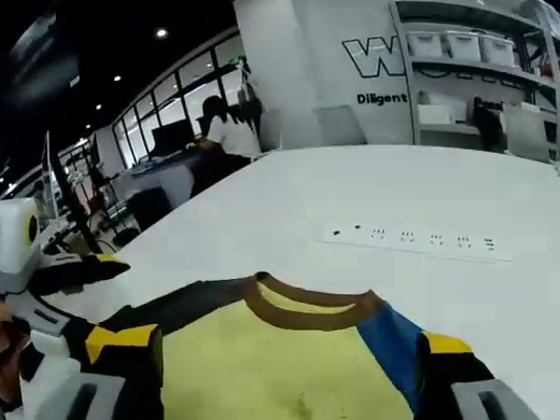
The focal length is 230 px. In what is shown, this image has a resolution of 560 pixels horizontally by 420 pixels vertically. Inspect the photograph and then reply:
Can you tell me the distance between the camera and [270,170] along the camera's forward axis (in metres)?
0.720

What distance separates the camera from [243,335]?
0.619 ft

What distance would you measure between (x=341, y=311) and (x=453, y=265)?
14.8 cm

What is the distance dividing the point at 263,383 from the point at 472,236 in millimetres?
313

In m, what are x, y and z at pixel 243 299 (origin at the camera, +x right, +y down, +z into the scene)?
(-0.040, 0.097, 0.230)

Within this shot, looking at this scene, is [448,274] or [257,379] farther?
[448,274]

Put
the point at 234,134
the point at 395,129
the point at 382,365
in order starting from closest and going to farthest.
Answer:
the point at 382,365, the point at 234,134, the point at 395,129

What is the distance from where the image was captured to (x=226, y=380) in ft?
0.480

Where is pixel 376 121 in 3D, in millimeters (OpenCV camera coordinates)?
(996, -951, 2109)

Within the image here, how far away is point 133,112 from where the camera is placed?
441.9 cm

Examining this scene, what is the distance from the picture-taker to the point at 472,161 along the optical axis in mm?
480

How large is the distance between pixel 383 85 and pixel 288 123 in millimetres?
1148

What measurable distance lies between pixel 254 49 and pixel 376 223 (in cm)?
251.8

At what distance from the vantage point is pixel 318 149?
2.876 ft

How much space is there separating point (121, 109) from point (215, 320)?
614.1 centimetres

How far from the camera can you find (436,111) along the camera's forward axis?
1335mm

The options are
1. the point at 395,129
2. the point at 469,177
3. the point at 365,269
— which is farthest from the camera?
the point at 395,129

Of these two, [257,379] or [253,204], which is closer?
[257,379]

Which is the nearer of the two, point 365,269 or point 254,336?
point 254,336

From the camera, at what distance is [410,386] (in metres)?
0.104

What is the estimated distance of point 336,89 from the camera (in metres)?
2.141

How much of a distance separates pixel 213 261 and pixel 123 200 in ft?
14.218

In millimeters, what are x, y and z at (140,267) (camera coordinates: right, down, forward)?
(-264, 103, 361)
